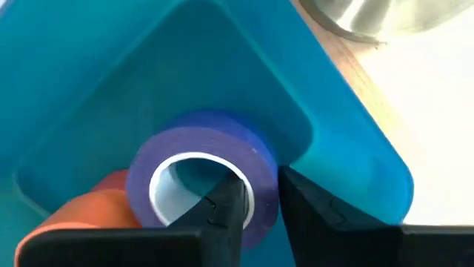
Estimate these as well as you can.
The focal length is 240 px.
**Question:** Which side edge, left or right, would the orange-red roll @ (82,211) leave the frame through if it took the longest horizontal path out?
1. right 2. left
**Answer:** 1

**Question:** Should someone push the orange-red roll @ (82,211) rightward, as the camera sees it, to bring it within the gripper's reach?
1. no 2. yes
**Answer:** 2

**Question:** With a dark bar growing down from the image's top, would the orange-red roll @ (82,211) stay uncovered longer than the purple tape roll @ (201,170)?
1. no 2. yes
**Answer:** 2

